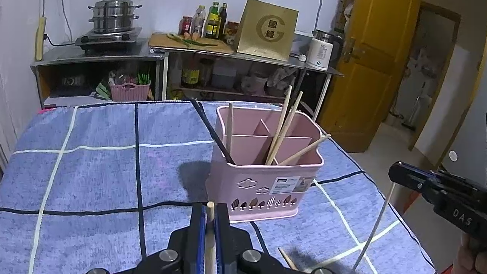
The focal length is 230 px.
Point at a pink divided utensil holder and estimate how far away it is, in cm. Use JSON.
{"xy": [256, 191], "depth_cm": 30.7}
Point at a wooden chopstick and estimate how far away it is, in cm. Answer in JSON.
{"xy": [290, 118], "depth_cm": 28.9}
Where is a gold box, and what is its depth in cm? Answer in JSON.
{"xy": [265, 33], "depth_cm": 109.3}
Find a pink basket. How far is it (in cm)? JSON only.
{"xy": [129, 92], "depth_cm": 116.0}
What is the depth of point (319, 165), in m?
0.295
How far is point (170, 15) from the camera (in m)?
1.341
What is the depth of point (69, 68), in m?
1.106
